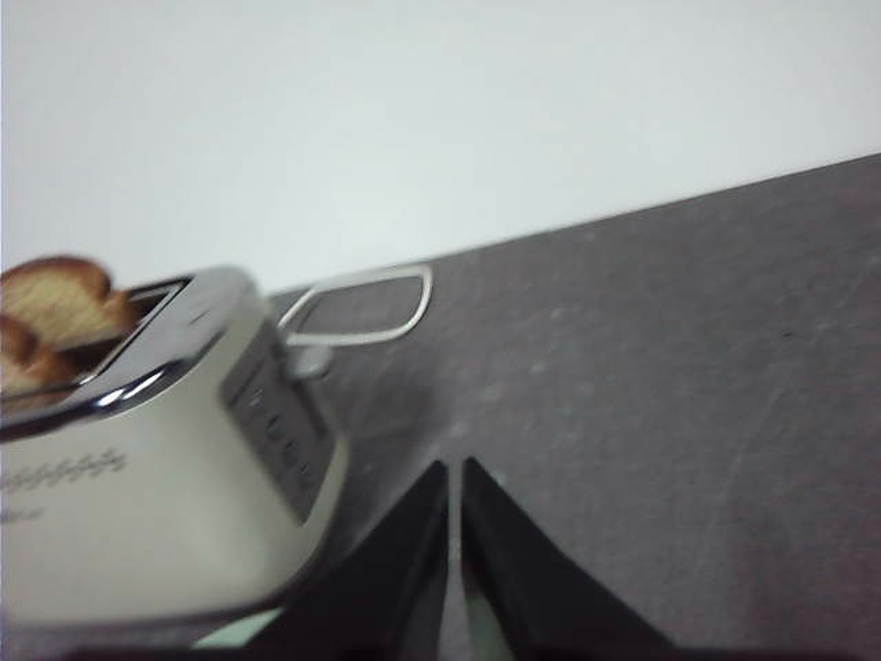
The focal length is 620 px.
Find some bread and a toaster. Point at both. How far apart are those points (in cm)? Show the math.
Bread: at (62, 296), depth ≈ 37.9 cm
Toaster: at (172, 482), depth ≈ 32.1 cm
Gap in the image plane ≈ 13.5 cm
Depth gap = 37.9 - 32.1 = 5.8 cm
Straight-line distance = √(gap in the image plane² + depth gap²) = √(13.5² + 5.8²) = 14.7 cm
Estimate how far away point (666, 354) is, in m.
0.485
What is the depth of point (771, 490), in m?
0.354
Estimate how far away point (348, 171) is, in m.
0.745
